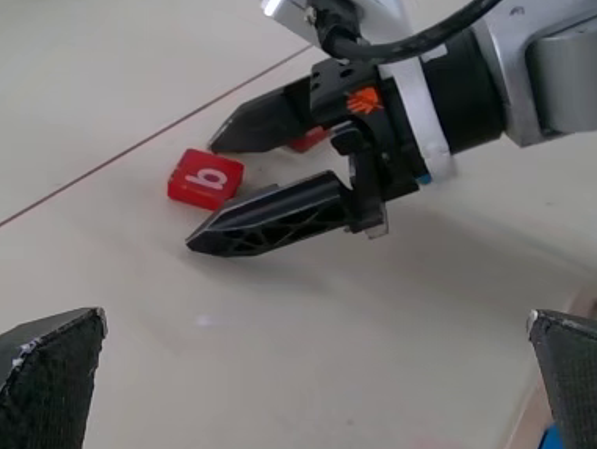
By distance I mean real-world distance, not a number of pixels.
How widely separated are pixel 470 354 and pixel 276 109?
0.14 meters

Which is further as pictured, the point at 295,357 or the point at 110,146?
the point at 110,146

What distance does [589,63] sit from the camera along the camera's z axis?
0.22 meters

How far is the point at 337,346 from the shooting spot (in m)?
0.24

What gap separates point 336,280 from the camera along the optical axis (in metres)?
0.27

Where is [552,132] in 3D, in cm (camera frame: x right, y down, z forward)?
(9.6, -3.4, 24.3)

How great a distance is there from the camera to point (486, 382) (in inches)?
9.55

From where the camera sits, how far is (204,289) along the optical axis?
252 millimetres

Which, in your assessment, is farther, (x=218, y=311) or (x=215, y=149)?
(x=215, y=149)

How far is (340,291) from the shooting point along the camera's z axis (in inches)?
10.47

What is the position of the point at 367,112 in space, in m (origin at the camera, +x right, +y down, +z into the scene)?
(0.026, -0.042, 0.240)

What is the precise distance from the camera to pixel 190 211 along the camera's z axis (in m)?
0.29

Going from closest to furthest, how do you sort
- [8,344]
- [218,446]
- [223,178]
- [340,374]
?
[8,344], [218,446], [340,374], [223,178]

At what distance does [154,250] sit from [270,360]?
74 mm

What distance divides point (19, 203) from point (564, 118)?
0.23 m

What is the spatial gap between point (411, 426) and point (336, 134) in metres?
0.11

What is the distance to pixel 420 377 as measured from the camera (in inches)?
9.39

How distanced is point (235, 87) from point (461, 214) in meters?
0.16

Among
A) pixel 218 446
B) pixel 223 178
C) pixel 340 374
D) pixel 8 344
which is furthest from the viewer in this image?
pixel 223 178

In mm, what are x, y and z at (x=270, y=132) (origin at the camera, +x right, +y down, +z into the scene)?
(-14, -45, 311)

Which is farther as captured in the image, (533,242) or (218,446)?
(533,242)

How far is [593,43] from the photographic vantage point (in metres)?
0.21

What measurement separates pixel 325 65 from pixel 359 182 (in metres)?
0.05
